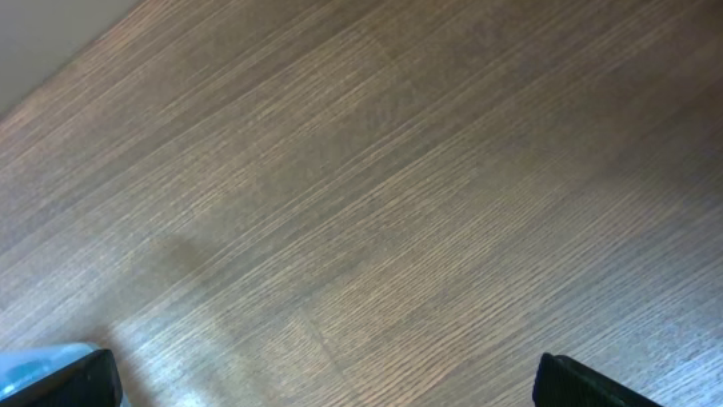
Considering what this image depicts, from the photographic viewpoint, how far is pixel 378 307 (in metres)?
0.32

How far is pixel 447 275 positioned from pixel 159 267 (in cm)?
22.3

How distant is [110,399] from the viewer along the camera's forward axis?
3.40 inches

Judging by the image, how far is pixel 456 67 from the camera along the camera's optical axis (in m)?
0.34

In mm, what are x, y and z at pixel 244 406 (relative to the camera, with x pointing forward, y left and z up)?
(316, 88, -152)

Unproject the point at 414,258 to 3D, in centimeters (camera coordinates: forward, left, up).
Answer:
(32.3, -3.9, -4.1)

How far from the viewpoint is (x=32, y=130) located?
35.4 centimetres

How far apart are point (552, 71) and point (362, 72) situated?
144mm

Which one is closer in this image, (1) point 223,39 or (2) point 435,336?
(2) point 435,336

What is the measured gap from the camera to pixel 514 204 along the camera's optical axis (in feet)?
1.06

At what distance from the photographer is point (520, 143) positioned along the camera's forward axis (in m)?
0.33

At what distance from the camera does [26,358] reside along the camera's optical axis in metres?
0.27

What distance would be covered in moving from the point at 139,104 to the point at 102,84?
40 mm

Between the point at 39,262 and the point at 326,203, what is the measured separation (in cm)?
24.3

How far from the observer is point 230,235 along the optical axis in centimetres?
33.3

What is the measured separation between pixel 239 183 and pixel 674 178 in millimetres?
320

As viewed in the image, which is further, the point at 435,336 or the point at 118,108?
the point at 118,108

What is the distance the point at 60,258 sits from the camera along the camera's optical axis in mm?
339

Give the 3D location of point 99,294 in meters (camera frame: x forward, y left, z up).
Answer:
(0.333, 0.210, -0.073)

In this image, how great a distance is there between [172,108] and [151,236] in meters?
0.11

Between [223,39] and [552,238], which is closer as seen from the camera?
[552,238]
